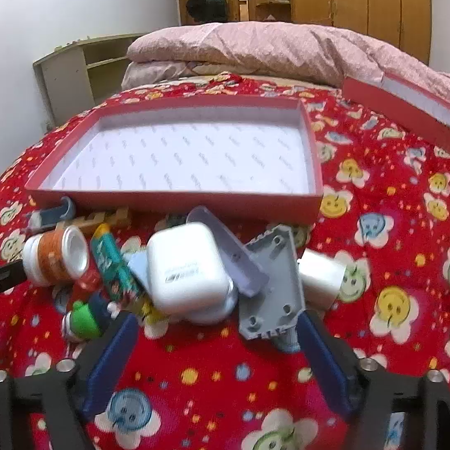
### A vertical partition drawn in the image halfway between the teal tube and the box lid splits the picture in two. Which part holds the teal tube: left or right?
Left

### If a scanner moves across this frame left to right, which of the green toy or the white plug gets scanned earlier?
The green toy

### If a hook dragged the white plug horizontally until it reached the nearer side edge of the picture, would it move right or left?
Right

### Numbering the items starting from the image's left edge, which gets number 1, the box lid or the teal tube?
The teal tube

